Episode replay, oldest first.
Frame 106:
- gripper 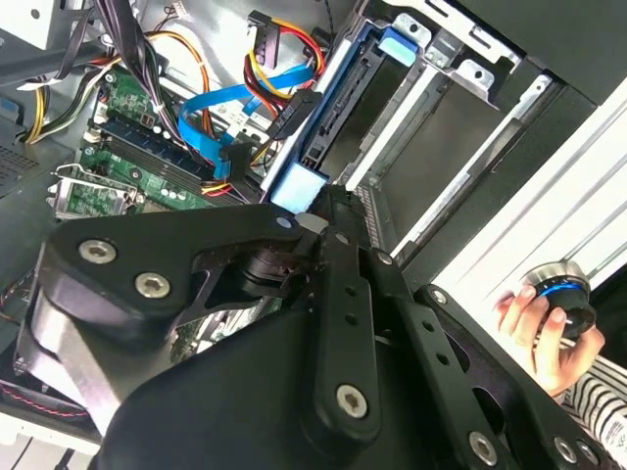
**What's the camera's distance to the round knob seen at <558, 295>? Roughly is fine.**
391 millimeters.

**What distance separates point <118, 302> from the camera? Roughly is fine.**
Somewhere near 64 millimeters.

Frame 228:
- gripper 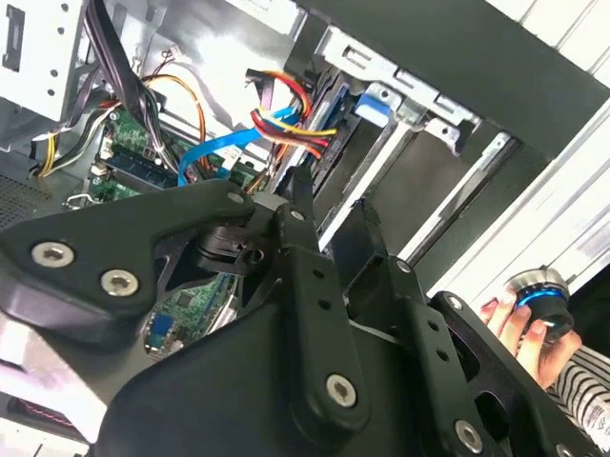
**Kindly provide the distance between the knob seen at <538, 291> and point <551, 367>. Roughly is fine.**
About 96 millimeters apart.

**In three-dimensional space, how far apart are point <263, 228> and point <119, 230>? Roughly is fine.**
It's about 43 millimeters.

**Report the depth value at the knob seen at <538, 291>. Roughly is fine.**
Depth: 411 millimeters.

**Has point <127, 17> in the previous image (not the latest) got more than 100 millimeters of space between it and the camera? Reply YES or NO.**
YES

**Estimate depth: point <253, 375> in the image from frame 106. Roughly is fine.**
The depth is 67 millimeters.

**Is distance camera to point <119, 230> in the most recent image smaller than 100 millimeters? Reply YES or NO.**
YES

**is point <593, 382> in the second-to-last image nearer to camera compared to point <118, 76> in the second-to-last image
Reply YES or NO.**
NO

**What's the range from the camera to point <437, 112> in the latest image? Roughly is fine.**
Its depth is about 171 millimeters.

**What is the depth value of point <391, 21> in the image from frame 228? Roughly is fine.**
It's roughly 149 millimeters from the lens.

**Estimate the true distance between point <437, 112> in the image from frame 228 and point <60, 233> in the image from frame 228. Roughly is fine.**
Roughly 156 millimeters.

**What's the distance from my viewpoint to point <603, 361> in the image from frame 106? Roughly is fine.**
Approximately 651 millimeters.

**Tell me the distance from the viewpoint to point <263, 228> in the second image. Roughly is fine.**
Looks like 111 millimeters.

